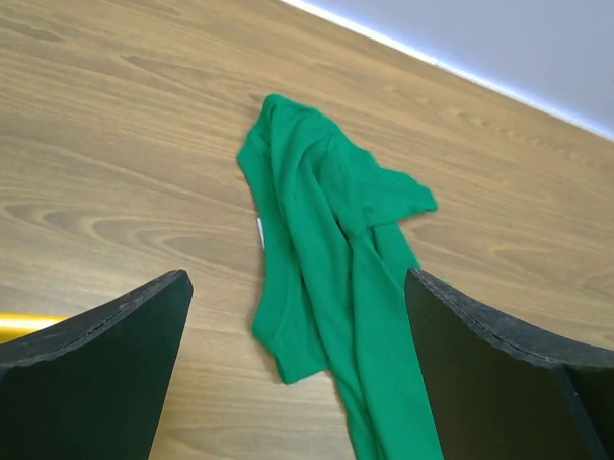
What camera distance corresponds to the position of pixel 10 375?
0.063 meters

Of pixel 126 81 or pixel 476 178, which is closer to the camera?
pixel 126 81

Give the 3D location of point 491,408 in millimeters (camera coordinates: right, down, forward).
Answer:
(38, 37, 80)

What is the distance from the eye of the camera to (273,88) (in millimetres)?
417

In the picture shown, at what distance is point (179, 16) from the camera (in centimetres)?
40.8

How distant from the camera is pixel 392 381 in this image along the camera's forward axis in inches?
14.05

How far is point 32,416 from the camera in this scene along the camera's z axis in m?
0.068

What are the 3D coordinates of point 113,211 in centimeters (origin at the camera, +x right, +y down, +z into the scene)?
(-16.1, -1.6, 33.1)

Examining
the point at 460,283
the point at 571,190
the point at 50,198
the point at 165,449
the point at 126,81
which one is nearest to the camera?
the point at 165,449

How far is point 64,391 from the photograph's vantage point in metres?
0.076

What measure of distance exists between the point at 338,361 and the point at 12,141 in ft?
1.070

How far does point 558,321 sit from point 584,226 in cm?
14.4

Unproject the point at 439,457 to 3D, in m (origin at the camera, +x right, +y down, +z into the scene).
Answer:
(0.120, 0.207, 0.353)

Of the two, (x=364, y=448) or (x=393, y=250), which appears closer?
(x=364, y=448)

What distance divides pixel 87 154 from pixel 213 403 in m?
0.232

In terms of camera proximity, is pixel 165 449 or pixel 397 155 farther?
pixel 397 155

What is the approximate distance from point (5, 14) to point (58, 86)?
0.079m

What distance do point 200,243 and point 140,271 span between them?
5.3 centimetres

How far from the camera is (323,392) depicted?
34.0 centimetres

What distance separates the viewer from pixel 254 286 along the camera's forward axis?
34.9 centimetres

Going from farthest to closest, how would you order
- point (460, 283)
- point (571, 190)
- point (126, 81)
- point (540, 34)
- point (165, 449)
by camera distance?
point (571, 190)
point (540, 34)
point (460, 283)
point (126, 81)
point (165, 449)

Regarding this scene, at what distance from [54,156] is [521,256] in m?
0.485

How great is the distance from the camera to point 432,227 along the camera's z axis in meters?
0.428
